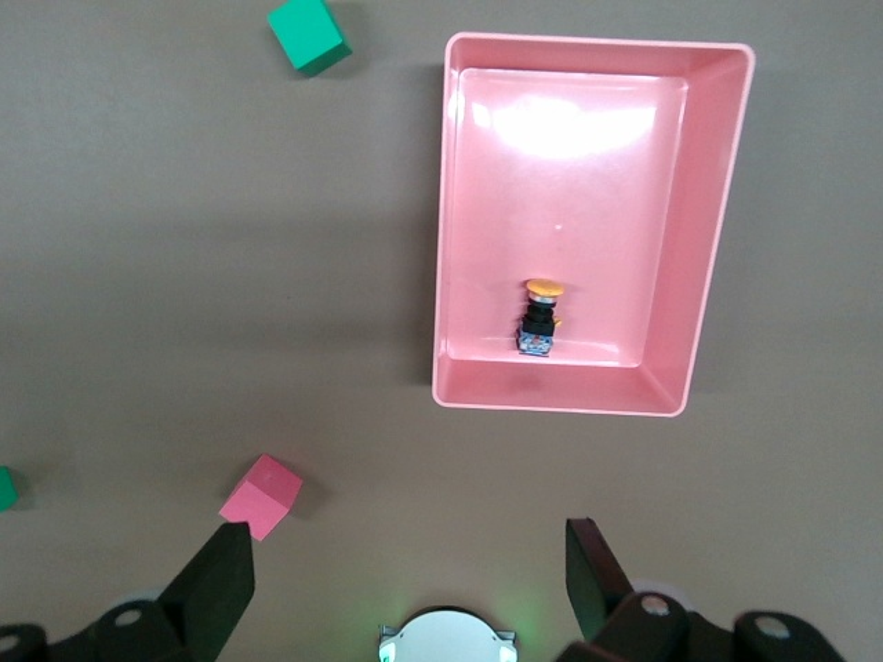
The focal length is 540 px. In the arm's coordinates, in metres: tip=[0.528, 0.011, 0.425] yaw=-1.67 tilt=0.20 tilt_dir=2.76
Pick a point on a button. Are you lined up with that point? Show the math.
Button: at (540, 317)
Where the gripper would land: (451, 269)
Error right in the picture ≈ 0.093 m
Error up in the picture ≈ -0.047 m
Picture right, in the arm's axes = (cos(yaw), sin(yaw)) = (cos(-1.67), sin(-1.67)) = (-0.099, -0.995)
Picture up, in the arm's axes = (-sin(yaw), cos(yaw)) = (0.995, -0.099)
Move = error right * picture right + error up * picture up = 0.093 * (-0.099, -0.995) + (-0.047) * (0.995, -0.099) = (-0.056, -0.088) m
New position = tip + move = (0.528, 0.011) + (-0.056, -0.088) = (0.472, -0.077) m
Distance to move = sqrt((-0.056)^2 + (-0.088)^2) = 0.104 m
Lined up (within 0.02 m)? 0.104 >= 0.02, so no
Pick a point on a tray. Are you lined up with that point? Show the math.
Tray: at (716, 222)
Where the gripper would land: (451, 269)
Error right in the picture ≈ 0.232 m
Error up in the picture ≈ 0.056 m
Picture right, in the arm's axes = (cos(yaw), sin(yaw)) = (cos(-1.67), sin(-1.67)) = (-0.099, -0.995)
Picture up, in the arm's axes = (-sin(yaw), cos(yaw)) = (0.995, -0.099)
Move = error right * picture right + error up * picture up = 0.232 * (-0.099, -0.995) + 0.056 * (0.995, -0.099) = (0.033, -0.236) m
New position = tip + move = (0.528, 0.011) + (0.033, -0.236) = (0.561, -0.225) m
Distance to move = sqrt(0.033^2 + (-0.236)^2) = 0.238 m
Lined up (within 0.02 m)? 0.238 >= 0.02, so no
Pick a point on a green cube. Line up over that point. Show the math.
Green cube: at (309, 33)
Where the gripper would land: (451, 269)
Error right in the picture ≈ -0.119 m
Error up in the picture ≈ 0.218 m
Picture right, in the arm's axes = (cos(yaw), sin(yaw)) = (cos(-1.67), sin(-1.67)) = (-0.099, -0.995)
Picture up, in the arm's axes = (-sin(yaw), cos(yaw)) = (0.995, -0.099)
Move = error right * picture right + error up * picture up = -0.119 * (-0.099, -0.995) + 0.218 * (0.995, -0.099) = (0.229, 0.097) m
New position = tip + move = (0.528, 0.011) + (0.229, 0.097) = (0.757, 0.108) m
Distance to move = sqrt(0.229^2 + 0.097^2) = 0.249 m
Lined up before the move (within 0.02 m)? 0.249 >= 0.02, so no
